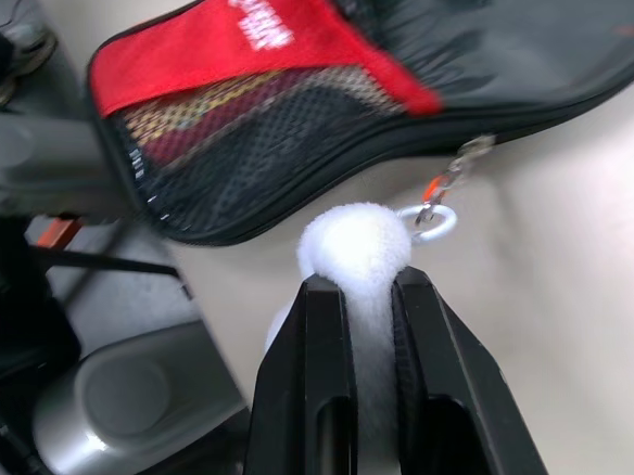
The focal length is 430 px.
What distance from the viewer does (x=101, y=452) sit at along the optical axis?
0.283 meters

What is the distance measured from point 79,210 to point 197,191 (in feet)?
1.124

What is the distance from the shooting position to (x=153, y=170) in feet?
0.620

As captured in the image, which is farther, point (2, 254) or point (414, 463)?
point (2, 254)

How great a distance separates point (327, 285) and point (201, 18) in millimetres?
173

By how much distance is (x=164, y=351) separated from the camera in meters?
0.344

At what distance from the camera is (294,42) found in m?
0.195

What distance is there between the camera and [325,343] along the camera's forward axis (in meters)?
0.067

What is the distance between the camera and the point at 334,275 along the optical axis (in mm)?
83

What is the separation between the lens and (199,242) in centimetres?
18.3

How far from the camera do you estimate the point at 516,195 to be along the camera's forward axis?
0.184 metres

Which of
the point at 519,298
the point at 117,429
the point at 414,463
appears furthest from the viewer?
the point at 117,429

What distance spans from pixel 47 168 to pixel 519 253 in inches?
16.44

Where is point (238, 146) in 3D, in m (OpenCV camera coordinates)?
(-0.034, -0.039, 0.185)

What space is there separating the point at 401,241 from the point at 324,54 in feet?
0.437

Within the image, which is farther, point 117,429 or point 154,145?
point 117,429

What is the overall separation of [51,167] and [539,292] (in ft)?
1.409

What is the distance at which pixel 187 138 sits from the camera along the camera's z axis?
189 millimetres

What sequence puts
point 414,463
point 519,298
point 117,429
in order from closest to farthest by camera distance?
point 414,463 < point 519,298 < point 117,429

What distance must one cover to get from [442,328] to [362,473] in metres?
0.029

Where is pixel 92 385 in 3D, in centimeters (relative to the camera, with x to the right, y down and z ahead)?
(-15.6, 10.4, 29.6)

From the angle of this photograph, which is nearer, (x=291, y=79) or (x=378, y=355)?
(x=378, y=355)

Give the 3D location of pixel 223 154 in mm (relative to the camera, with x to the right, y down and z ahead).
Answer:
(-40, -36, 185)
